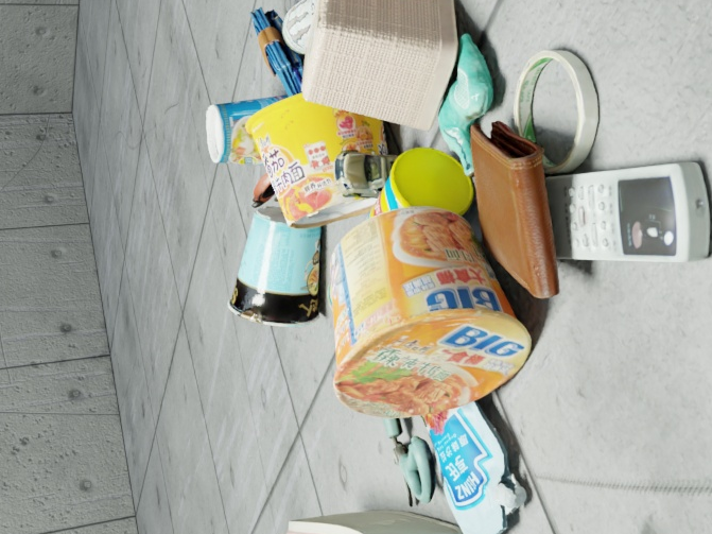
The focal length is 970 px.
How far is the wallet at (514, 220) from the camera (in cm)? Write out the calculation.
Endpoints: (507, 125), (529, 293)
Real span ≈ 12.1 cm
Span in the image = √((529 - 507)² + (293 - 125)²) = 169 px
Distance from the camera = focal length · real span / span in the image = 970 · 12.1 / 169 = 69.4 cm
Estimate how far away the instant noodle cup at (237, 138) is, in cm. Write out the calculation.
Endpoints: (212, 161), (282, 97)
Real span ≈ 11.5 cm
Span in the image = √((282 - 212)² + (161 - 97)²) = 95 px
Distance from the camera = focal length · real span / span in the image = 970 · 11.5 / 95 = 117.4 cm
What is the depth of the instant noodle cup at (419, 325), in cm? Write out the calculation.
Endpoints: (425, 207), (425, 416)
Real span ≈ 16.3 cm
Span in the image = 416 - 207 = 209 px
Distance from the camera = focal length · real span / span in the image = 970 · 16.3 / 209 = 75.7 cm
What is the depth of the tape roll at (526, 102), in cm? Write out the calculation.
Endpoints: (558, 48), (558, 174)
Real span ≈ 8.7 cm
Span in the image = 174 - 48 = 126 px
Distance from the camera = focal length · real span / span in the image = 970 · 8.7 / 126 = 67.0 cm
